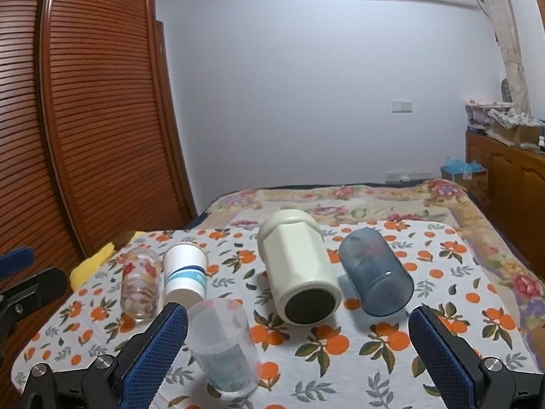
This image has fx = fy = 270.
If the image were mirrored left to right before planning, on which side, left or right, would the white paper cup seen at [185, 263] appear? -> right
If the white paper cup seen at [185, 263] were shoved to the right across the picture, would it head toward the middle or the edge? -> the middle
